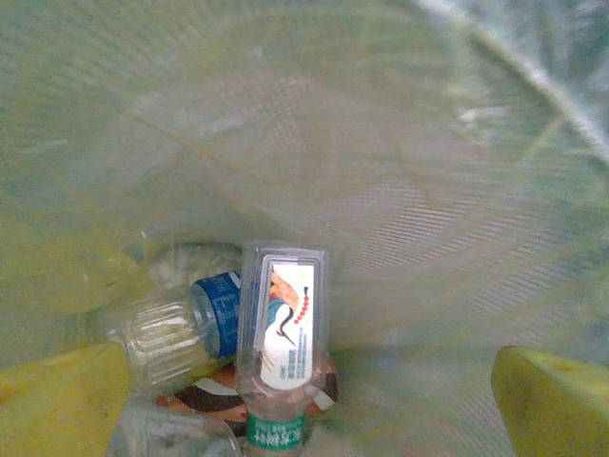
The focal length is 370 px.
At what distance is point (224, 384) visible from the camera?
0.899 ft

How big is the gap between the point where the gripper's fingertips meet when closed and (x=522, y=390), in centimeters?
4.9

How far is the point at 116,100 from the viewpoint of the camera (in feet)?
0.350

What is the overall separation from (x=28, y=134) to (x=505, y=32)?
0.464 ft

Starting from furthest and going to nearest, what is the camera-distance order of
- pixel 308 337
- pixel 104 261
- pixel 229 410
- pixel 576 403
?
pixel 229 410 > pixel 308 337 > pixel 104 261 > pixel 576 403

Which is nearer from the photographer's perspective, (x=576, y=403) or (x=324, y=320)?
(x=576, y=403)

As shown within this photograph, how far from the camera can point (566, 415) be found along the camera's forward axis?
2.67 inches

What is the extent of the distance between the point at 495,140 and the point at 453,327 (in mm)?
112

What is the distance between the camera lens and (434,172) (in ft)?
0.559

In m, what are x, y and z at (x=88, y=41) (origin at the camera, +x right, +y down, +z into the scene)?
(-0.049, -0.043, 0.084)

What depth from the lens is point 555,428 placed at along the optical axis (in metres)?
0.071

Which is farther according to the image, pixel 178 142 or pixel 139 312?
pixel 139 312

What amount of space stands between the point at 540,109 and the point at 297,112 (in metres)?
0.090

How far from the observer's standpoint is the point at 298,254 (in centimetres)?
23.5

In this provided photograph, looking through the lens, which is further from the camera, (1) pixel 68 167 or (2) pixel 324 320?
(2) pixel 324 320

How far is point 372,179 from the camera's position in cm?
19.2

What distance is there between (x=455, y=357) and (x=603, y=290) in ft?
0.286

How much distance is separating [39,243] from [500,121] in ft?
0.563

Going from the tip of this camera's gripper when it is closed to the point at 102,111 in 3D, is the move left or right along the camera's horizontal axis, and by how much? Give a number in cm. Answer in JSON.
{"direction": "left", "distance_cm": 6.0}

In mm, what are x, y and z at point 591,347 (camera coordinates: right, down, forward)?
(118, 49, 151)

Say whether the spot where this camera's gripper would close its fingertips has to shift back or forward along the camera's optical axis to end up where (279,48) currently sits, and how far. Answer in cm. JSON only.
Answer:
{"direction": "forward", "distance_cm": 2.4}

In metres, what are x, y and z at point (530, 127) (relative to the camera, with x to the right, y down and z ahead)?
(0.084, -0.037, 0.136)

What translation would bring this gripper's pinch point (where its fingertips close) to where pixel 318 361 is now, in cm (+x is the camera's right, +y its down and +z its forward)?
(0.8, 5.2, 14.5)

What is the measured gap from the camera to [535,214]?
0.156 m

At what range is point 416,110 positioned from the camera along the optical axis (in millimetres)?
144

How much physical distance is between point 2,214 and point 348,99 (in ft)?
0.388

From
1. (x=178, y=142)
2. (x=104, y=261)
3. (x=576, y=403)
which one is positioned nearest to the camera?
(x=576, y=403)
